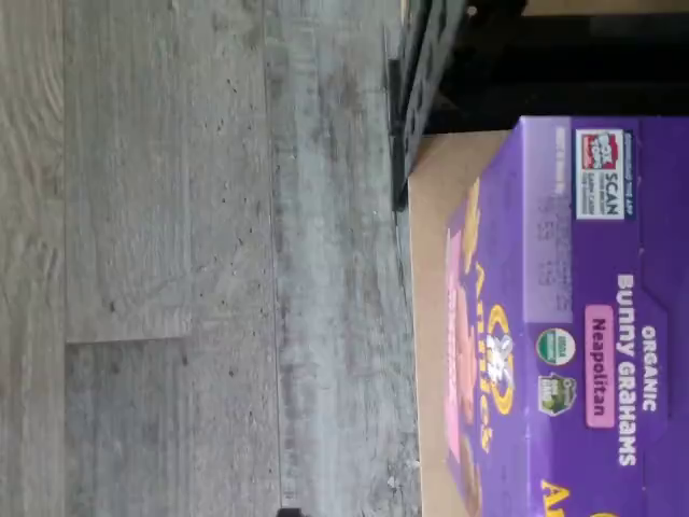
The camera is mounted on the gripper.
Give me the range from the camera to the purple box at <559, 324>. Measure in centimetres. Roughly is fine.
17 centimetres
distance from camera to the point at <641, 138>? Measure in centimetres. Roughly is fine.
18 centimetres
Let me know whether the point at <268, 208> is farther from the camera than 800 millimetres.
No
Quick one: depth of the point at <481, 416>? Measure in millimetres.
236 millimetres
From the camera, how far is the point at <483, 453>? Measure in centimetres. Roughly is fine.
23 centimetres
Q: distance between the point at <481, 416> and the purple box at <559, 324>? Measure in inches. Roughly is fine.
3 inches
